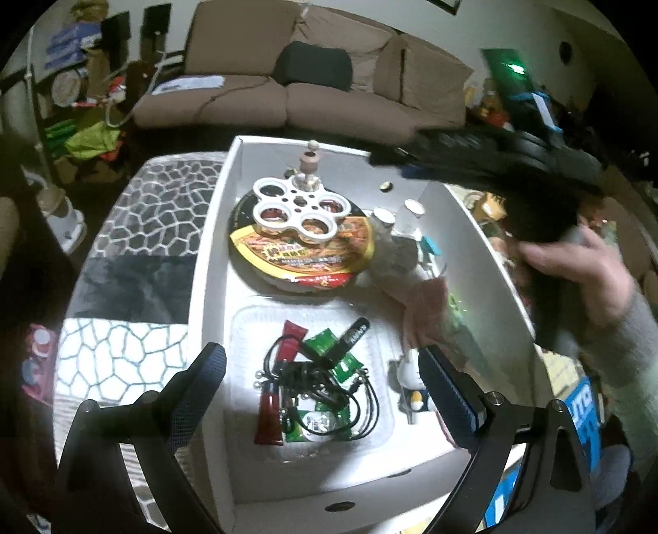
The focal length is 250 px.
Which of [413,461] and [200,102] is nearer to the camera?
[413,461]

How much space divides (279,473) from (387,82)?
169.8 cm

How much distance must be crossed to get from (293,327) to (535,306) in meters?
0.216

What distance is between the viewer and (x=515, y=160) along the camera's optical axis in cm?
10.2

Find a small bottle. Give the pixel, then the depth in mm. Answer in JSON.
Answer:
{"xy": [308, 169], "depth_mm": 267}

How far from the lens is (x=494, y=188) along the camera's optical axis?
0.425 ft

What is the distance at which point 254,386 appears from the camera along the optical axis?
0.205 m

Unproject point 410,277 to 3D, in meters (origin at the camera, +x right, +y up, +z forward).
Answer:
(0.119, -0.007, 0.332)

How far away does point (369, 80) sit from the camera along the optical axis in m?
1.102

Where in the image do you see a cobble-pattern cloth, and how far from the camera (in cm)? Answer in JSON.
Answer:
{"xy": [140, 213], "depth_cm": 30.2}

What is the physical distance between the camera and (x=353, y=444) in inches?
7.62

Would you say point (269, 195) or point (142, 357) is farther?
point (269, 195)

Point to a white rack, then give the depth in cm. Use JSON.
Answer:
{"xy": [302, 208], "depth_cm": 26.7}

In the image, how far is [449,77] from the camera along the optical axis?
1119 mm

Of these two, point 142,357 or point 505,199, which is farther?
point 142,357

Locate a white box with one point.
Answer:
(213, 262)

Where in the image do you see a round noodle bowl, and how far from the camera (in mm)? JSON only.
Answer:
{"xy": [304, 258], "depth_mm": 249}

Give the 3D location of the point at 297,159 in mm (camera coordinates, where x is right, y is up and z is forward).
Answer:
(-35, 154, 321)

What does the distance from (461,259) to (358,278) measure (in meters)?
0.149

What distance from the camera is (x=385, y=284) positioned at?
1.036ft

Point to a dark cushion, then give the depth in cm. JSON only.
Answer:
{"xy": [315, 70], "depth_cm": 93.8}

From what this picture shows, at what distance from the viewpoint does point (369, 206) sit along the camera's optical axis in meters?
0.404

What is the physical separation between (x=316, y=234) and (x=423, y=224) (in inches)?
9.08
